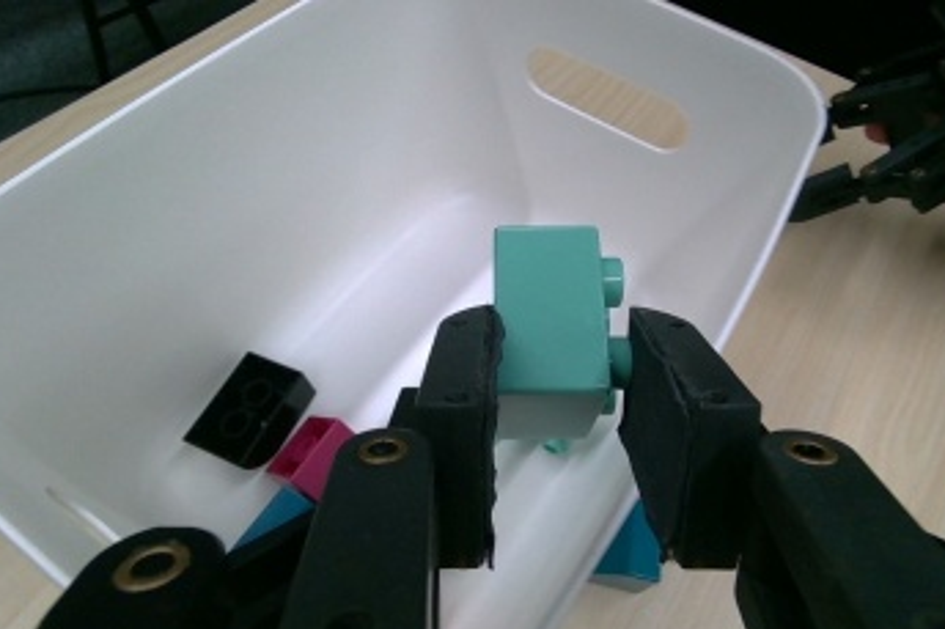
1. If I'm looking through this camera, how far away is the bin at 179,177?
21 centimeters
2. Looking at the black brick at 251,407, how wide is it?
5 centimeters
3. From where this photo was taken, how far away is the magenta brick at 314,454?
24 centimeters
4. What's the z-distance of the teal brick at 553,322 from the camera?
11 centimeters
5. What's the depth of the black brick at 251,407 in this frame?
26 centimeters
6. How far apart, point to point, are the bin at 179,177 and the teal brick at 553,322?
17 centimeters
